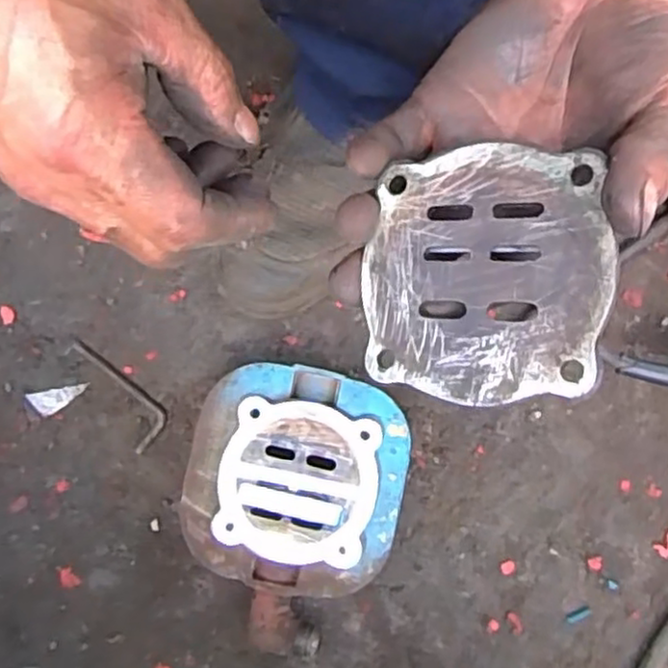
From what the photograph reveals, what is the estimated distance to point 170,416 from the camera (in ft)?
1.478

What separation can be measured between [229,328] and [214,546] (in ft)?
0.450

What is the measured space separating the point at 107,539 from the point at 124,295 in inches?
6.05

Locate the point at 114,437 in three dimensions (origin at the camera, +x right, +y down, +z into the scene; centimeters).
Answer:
(-13.8, 6.5, 44.7)

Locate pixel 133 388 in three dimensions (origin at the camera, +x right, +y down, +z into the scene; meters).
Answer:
(-0.128, 0.035, 0.455)

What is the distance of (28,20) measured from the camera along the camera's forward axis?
0.642 feet

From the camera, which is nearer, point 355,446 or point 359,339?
point 355,446

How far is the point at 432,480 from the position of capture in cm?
44.1

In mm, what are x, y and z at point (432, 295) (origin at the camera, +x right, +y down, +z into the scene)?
(34, -13, 243)

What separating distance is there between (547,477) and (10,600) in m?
0.333

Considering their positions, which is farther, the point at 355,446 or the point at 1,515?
the point at 1,515

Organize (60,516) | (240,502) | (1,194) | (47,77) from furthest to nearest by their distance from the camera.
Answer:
(1,194) > (60,516) > (240,502) > (47,77)

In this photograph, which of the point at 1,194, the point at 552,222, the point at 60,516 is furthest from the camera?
the point at 1,194

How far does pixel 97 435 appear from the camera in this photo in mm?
448

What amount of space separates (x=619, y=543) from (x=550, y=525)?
4.4 cm

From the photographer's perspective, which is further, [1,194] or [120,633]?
[1,194]

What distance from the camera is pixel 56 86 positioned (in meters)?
0.198

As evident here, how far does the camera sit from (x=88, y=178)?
0.698ft

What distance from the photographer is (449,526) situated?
1.432ft

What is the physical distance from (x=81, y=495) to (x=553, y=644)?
0.982ft

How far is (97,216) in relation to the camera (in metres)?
0.235

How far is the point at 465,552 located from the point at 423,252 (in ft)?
0.824

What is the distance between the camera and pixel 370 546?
1.300 feet
